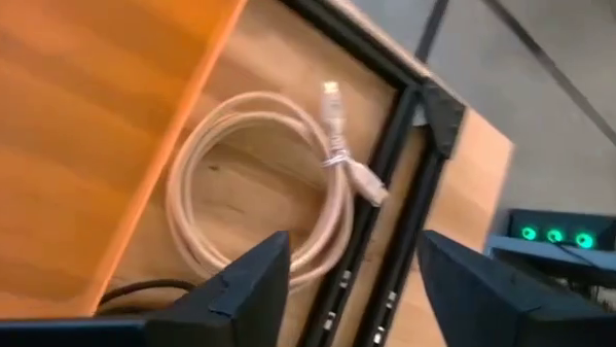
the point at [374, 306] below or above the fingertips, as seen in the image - below
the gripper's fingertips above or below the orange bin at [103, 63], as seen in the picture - below
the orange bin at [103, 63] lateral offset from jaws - 6.2 inches to the left
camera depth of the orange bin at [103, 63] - 8.4 inches
